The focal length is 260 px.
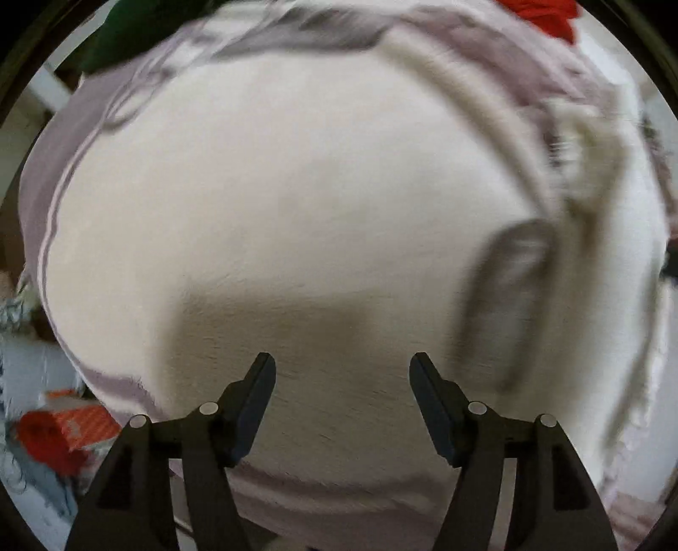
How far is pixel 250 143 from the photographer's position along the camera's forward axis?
5.58 inches

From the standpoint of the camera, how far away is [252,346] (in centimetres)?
13.3

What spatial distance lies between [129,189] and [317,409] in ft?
0.65

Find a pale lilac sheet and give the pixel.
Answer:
[46, 169]

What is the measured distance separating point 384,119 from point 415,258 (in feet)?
0.34

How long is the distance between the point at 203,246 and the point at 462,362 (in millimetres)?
168

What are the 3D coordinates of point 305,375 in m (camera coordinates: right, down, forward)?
(-0.019, 0.046, 0.134)

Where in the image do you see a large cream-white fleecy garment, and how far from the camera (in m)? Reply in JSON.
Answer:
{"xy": [276, 203], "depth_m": 0.140}

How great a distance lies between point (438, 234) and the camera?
0.481 ft

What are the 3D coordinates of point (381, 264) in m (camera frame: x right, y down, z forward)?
(0.022, -0.014, 0.142)

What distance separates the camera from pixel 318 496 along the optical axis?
129mm

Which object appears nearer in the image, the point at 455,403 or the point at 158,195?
the point at 455,403

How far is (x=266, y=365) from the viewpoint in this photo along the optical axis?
9.9cm

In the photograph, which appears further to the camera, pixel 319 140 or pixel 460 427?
pixel 319 140

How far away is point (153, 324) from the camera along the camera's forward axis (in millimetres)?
128

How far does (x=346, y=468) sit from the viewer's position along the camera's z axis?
0.13 m

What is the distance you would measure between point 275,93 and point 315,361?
0.614 ft

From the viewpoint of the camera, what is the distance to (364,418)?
0.14 meters
